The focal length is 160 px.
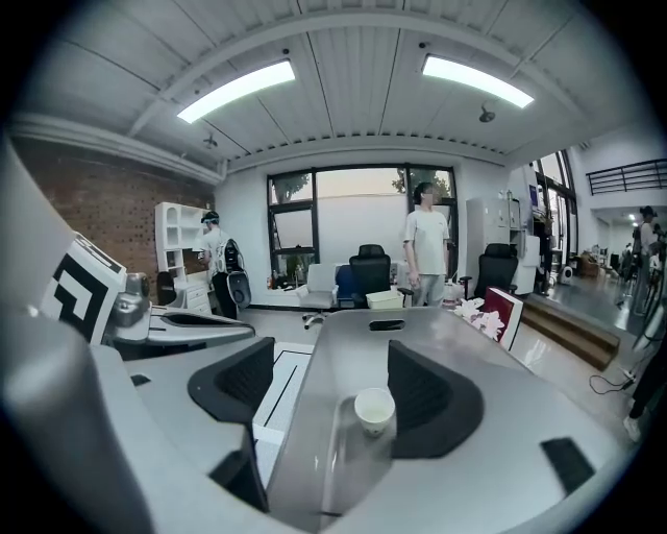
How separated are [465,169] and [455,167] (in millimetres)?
198

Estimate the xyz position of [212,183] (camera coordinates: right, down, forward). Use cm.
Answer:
(-233.2, -156.4, 238.9)

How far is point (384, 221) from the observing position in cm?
259.0

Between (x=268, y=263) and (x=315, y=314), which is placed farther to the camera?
(x=268, y=263)

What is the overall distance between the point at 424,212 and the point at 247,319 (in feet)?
9.503

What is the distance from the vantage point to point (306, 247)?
9.336 ft

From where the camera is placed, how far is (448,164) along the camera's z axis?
2.150 meters

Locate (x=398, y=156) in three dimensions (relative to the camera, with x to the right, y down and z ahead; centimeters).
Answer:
(109.9, -179.2, 221.8)

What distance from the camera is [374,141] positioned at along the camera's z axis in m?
2.055

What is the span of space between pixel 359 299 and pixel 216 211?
10.336 feet

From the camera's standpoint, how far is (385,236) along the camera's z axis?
2611mm

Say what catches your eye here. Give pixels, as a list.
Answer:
- white cup (375,411)

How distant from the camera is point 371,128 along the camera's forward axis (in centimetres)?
186.6

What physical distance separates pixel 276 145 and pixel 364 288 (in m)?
2.667

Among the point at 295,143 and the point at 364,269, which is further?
the point at 295,143

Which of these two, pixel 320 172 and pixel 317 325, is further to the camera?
pixel 320 172

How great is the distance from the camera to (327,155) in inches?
89.89

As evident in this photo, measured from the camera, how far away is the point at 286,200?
2801mm
